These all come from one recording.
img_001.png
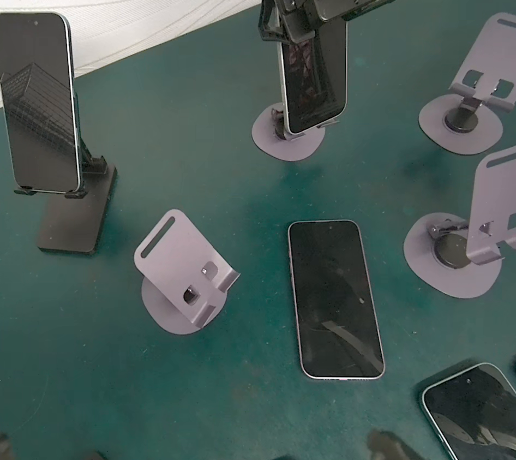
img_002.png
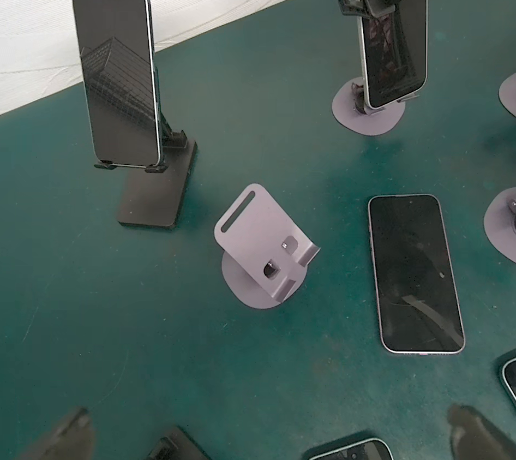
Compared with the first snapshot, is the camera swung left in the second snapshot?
yes
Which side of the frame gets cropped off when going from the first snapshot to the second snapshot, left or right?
right
